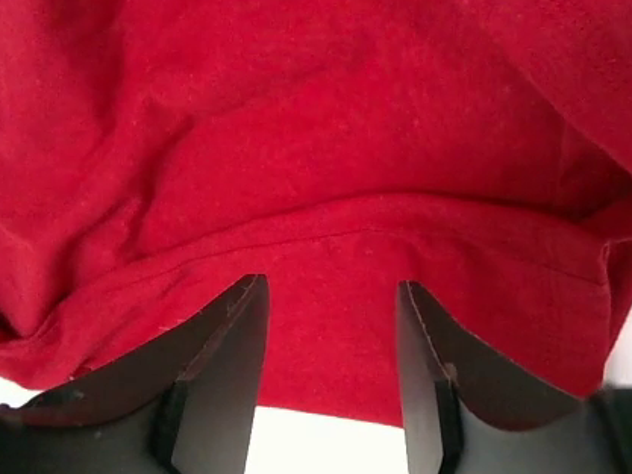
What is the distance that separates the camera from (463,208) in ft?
0.724

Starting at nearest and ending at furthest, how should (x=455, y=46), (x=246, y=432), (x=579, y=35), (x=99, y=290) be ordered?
1. (x=246, y=432)
2. (x=579, y=35)
3. (x=455, y=46)
4. (x=99, y=290)

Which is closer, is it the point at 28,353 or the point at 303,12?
the point at 303,12

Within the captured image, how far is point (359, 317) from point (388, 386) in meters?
0.039

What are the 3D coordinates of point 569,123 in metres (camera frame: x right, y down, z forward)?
(0.078, -0.035, 0.178)

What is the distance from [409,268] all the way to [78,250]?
181mm

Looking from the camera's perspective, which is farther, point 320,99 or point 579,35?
point 320,99

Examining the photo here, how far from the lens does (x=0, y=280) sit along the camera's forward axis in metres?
0.380

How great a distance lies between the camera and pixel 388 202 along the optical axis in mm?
236

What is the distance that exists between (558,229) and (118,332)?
9.67 inches

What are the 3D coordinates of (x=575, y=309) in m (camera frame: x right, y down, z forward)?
(0.097, 0.027, 0.215)

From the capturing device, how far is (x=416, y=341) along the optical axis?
106mm

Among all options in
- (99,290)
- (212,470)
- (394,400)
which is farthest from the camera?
(99,290)

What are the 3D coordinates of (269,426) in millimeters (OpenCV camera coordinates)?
(-26, 106, 337)

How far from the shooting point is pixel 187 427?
81 millimetres

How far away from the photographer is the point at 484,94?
207 millimetres

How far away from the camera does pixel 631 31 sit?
0.558 feet

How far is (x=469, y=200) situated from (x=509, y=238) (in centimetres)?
2.1

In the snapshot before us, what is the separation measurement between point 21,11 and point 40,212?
0.342ft

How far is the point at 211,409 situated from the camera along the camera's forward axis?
0.094m

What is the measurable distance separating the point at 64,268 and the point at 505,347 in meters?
0.235

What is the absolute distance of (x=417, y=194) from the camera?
0.759ft

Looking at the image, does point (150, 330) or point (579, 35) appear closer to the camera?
point (579, 35)
